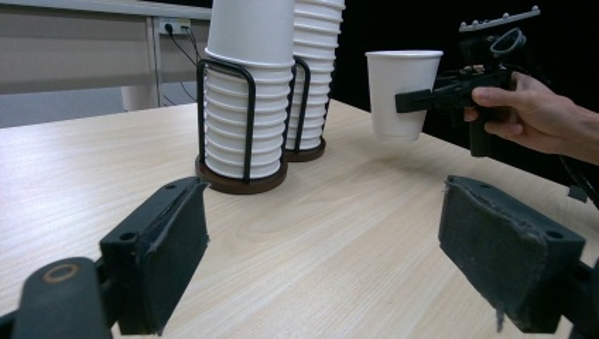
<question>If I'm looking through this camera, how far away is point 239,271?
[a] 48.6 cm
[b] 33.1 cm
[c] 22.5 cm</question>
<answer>c</answer>
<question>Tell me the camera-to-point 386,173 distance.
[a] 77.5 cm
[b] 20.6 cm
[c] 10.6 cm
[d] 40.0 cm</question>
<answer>d</answer>
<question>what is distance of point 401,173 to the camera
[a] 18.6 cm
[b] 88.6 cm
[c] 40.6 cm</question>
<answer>c</answer>
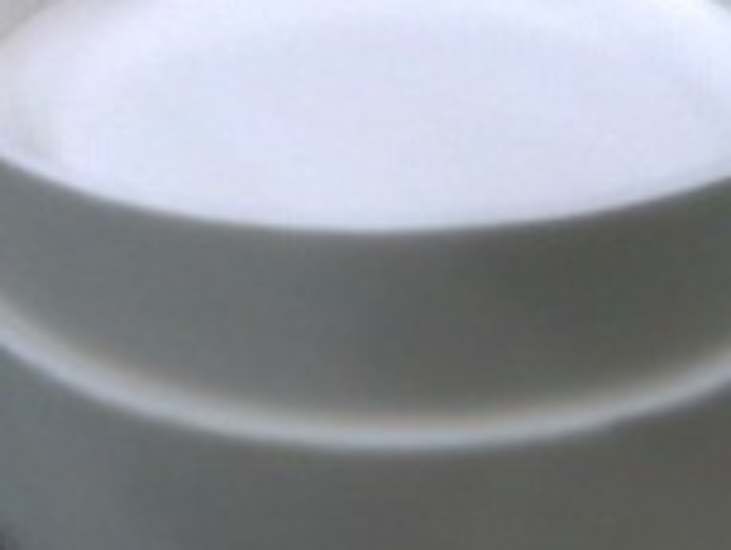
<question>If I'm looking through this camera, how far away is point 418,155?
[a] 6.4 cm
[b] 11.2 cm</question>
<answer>a</answer>
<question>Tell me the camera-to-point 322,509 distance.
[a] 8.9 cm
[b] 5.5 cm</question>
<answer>b</answer>
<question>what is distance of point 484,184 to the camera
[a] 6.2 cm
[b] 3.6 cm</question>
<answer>a</answer>
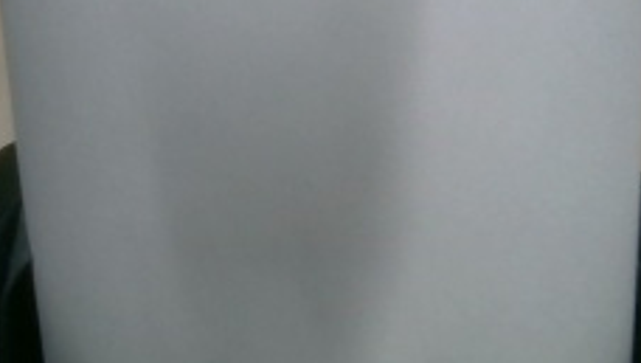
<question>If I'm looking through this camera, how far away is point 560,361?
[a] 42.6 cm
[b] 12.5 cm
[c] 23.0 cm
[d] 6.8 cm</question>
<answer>d</answer>
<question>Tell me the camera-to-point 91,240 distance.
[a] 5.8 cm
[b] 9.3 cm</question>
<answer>a</answer>
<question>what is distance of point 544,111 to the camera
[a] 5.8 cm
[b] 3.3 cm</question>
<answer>a</answer>
